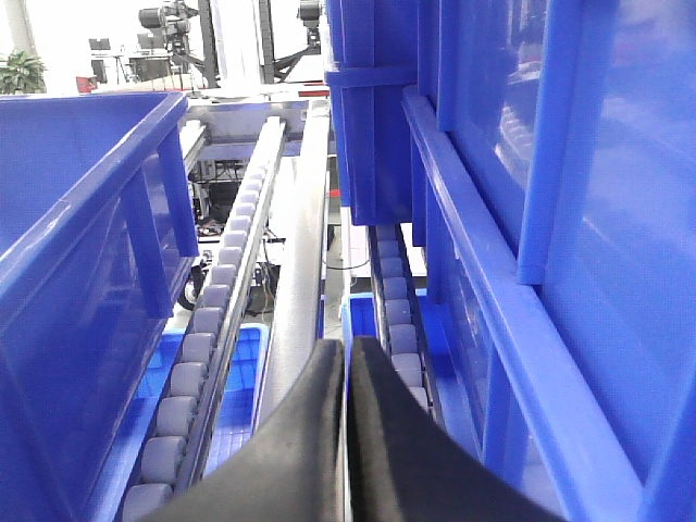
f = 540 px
Question: How far away does the steel rail at x=299, y=271 sit from the point where this was shot in mm?
Answer: Approx. 491 millimeters.

Question: i need the depth for pixel x=642, y=319
Report lengths in mm.
Answer: Approx. 141 millimeters.

Question: How far does the camera sit from pixel x=429, y=390 in mm?
Answer: Approx. 394 millimeters.

